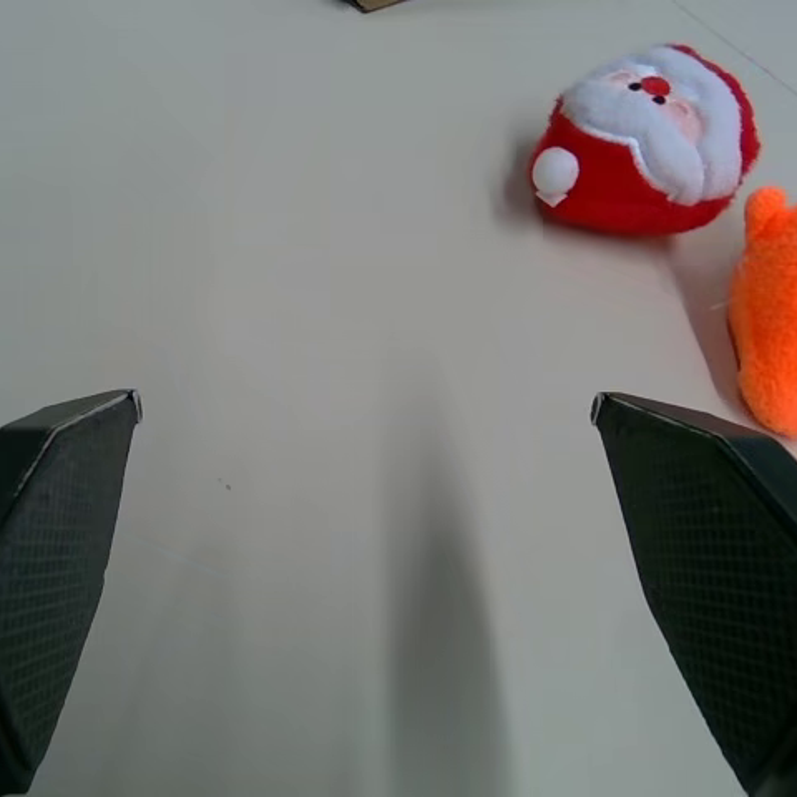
How far away from the viewer does the red-and-white Santa plush toy at <650, 145> sit? No need to be exact.
Answer:
roughly 188 mm
In the real world, how wide is the red-and-white Santa plush toy at <650, 145>? No need to be exact.
Answer:
roughly 70 mm
